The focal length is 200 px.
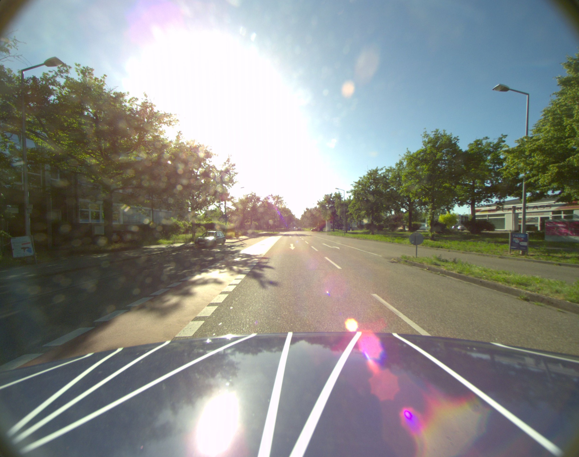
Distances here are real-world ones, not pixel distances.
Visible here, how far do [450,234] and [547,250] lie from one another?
14.3 m

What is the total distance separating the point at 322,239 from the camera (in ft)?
87.7

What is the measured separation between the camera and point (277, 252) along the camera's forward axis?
13596mm

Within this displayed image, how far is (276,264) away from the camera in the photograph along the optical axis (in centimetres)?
943

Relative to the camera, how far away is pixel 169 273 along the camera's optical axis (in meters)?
8.22

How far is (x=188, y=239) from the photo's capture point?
23598mm

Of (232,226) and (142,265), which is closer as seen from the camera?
(142,265)

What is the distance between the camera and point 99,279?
291 inches

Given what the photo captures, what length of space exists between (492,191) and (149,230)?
3895 centimetres

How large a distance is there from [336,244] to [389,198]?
44.3ft

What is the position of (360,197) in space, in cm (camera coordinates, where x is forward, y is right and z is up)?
(2906, 994, 473)

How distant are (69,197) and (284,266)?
1893cm

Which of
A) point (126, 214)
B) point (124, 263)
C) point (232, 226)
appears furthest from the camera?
point (232, 226)

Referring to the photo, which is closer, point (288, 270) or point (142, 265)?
point (288, 270)

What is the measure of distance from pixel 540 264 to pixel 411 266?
6302 millimetres

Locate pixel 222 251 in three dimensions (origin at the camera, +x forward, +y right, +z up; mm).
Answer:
(15859, -5321, -1601)

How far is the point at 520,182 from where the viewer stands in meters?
11.1

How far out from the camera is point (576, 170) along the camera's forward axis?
301 inches

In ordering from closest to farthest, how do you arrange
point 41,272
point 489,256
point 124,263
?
point 41,272 < point 124,263 < point 489,256

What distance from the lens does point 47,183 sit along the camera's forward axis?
16786 millimetres

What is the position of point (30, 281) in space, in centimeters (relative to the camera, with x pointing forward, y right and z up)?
(673, -860, -167)

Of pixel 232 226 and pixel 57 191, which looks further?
pixel 232 226

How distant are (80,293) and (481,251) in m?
19.2
